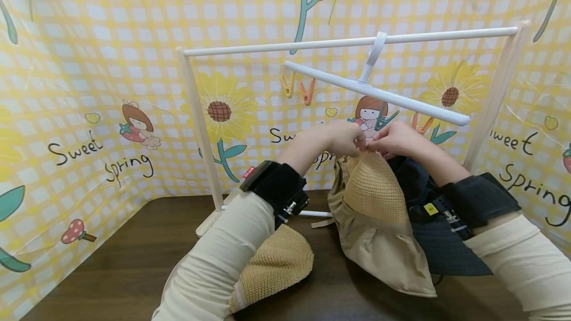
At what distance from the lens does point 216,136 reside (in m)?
0.576

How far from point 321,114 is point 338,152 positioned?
1.033ft

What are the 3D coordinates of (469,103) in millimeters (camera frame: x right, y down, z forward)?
(493, -179, 611)

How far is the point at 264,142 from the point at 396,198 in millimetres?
378

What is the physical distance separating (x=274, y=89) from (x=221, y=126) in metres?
0.172

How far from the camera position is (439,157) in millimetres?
278

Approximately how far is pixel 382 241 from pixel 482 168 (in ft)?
1.529

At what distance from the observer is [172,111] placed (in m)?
0.538

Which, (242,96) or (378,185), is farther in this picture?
(242,96)

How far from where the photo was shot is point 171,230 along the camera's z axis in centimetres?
58.0

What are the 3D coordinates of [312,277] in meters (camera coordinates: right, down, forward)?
(0.035, 0.253, 0.422)

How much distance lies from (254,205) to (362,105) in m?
0.495

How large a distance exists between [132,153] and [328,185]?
598 mm

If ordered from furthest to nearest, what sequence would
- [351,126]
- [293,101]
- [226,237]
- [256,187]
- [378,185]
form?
[293,101], [378,185], [351,126], [256,187], [226,237]

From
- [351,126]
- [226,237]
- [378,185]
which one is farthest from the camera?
[378,185]

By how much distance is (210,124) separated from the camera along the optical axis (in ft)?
1.829

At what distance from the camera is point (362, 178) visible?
1.249 ft

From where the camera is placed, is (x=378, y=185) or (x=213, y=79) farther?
(x=213, y=79)

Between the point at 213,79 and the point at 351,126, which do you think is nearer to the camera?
the point at 351,126

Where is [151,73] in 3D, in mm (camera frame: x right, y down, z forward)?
(-329, -222, 502)

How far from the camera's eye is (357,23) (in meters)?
0.505

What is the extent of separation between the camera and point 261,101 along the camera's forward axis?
1.777ft

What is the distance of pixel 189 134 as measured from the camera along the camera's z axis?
575mm
